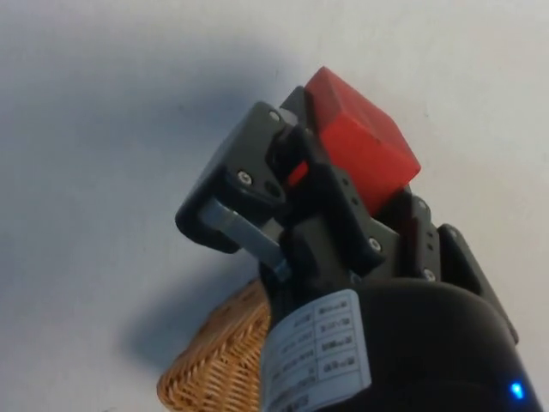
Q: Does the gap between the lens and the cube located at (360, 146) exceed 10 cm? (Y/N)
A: Y
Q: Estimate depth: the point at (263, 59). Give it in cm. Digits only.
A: 30.7
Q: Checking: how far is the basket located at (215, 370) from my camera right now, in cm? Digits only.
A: 42.7
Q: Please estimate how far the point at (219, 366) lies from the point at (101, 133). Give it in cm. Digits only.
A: 21.7
